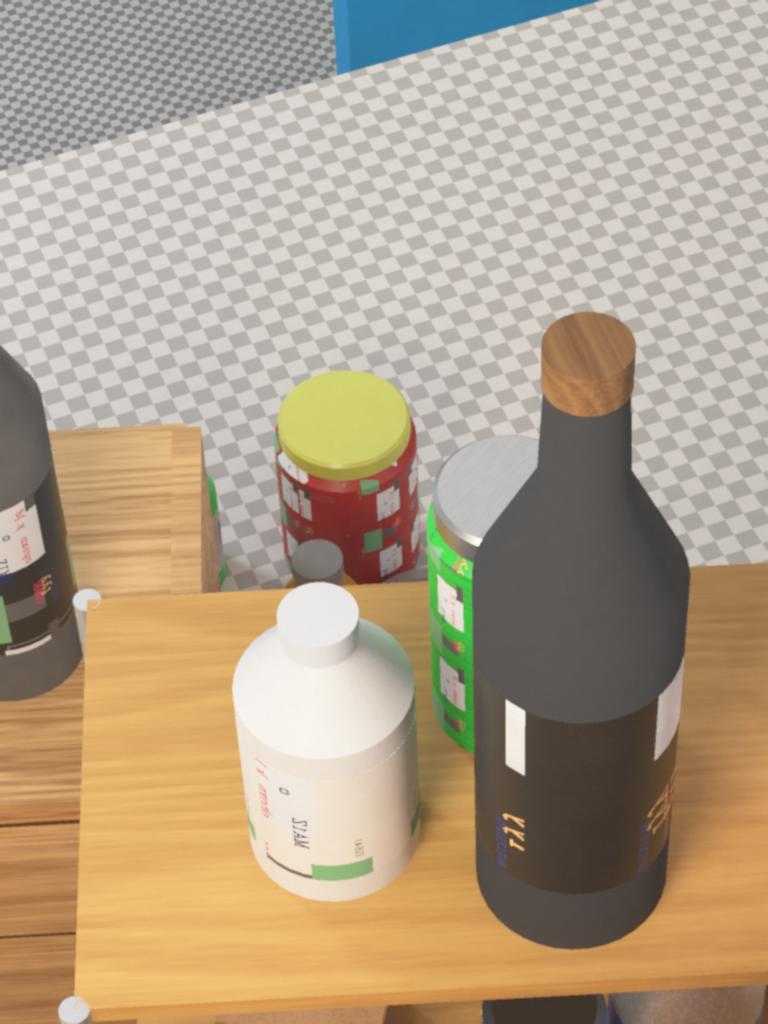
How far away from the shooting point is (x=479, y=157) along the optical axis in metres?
2.07

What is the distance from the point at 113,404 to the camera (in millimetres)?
1921

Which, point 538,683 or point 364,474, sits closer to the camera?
point 538,683

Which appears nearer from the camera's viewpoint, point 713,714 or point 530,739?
point 530,739

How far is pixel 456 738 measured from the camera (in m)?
1.15

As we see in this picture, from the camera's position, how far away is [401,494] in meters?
1.74

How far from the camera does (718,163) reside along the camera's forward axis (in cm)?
205.7

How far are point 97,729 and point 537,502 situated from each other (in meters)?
0.30

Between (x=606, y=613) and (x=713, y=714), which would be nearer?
(x=606, y=613)

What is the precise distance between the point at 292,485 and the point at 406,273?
31.2 cm

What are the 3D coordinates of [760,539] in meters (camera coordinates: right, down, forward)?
(0.245, 0.018, 1.825)

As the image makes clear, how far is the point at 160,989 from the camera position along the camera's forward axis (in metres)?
1.09

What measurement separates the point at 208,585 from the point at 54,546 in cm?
18.9

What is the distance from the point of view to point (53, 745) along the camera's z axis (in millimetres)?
1454

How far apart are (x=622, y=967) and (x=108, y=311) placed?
99.1cm

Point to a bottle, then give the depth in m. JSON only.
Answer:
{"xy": [578, 664], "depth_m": 0.952}

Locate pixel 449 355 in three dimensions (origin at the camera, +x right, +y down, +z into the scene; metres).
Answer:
(0.045, -0.108, 1.941)

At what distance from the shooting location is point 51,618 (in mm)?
1439
